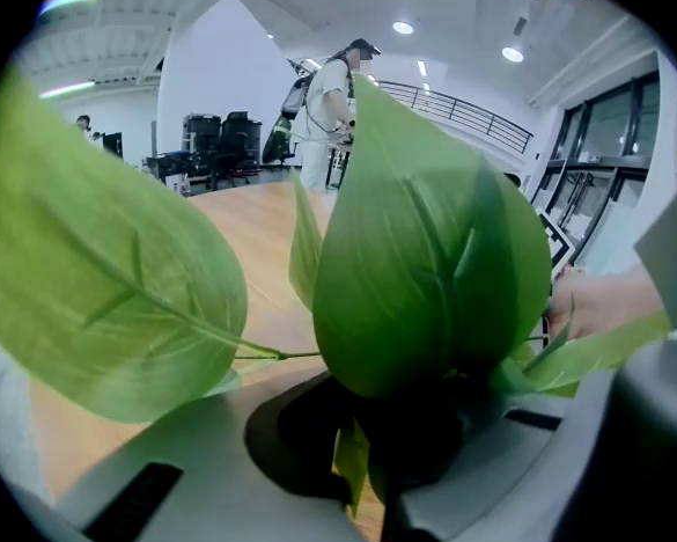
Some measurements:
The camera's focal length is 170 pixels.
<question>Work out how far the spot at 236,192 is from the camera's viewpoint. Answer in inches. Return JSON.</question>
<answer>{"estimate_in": 23.3}</answer>
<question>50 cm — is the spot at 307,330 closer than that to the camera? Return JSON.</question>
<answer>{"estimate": true}</answer>
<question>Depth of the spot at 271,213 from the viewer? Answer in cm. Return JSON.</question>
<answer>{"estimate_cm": 48.0}</answer>
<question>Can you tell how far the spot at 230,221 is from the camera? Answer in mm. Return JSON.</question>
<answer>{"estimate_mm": 396}</answer>
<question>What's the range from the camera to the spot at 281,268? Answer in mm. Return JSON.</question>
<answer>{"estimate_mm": 295}</answer>
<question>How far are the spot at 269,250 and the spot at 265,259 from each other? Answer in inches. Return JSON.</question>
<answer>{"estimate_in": 1.2}</answer>
